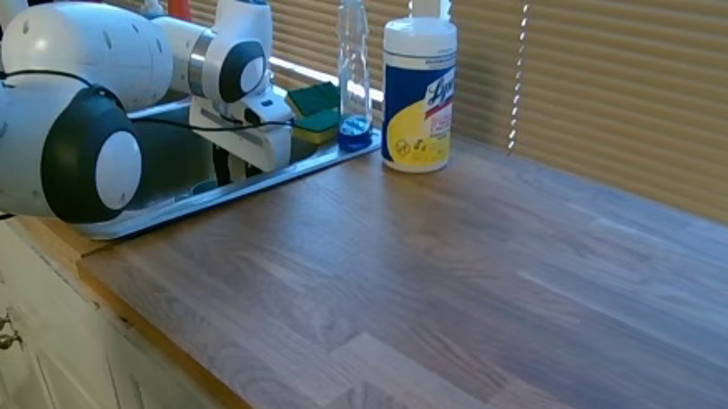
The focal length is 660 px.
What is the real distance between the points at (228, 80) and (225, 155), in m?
0.24
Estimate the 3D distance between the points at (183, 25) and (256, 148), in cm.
21.5
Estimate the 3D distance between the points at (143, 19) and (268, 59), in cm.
33.7
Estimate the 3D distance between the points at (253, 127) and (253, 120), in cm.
1.1
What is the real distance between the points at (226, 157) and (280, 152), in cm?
13.6
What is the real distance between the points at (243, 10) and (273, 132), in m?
0.18
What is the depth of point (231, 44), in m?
0.87
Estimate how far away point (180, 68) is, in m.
0.88
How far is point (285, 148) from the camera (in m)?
1.02
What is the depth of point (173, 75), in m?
0.70
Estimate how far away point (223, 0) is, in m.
0.91
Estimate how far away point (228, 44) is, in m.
0.87
